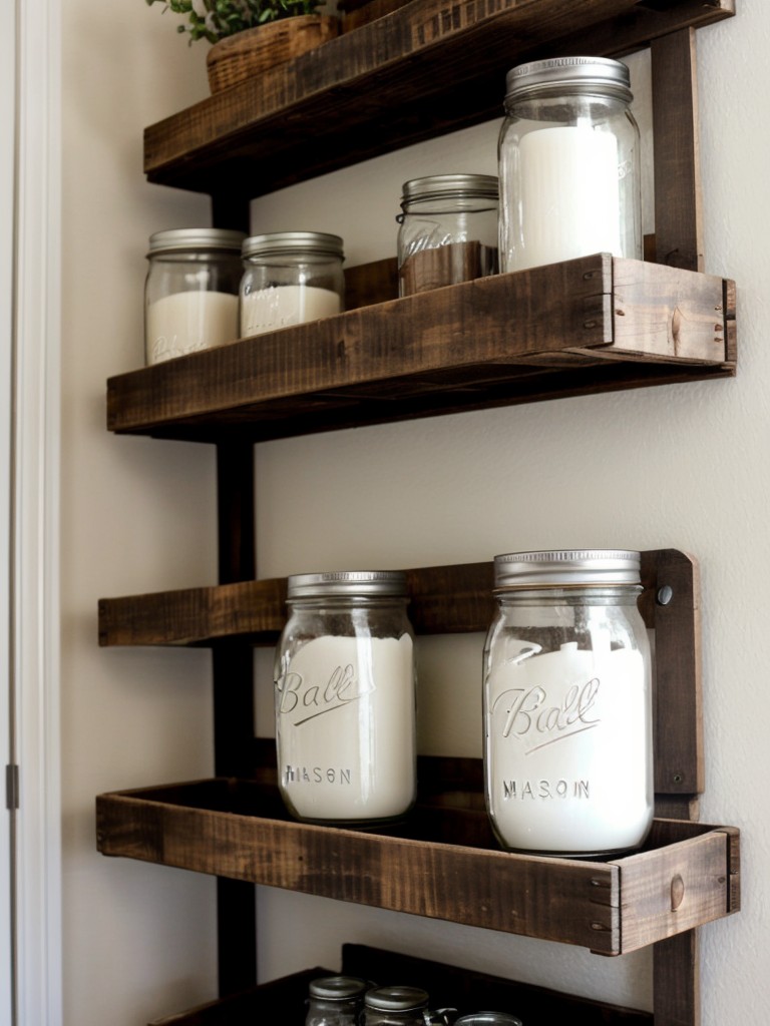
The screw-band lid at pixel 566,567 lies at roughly 108.2 cm from the camera.
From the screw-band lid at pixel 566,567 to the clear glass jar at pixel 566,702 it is 7.9 cm.
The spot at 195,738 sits 148.3 cm from the camera.
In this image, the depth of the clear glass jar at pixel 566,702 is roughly 106.7 cm.
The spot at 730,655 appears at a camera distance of 113.1 cm.
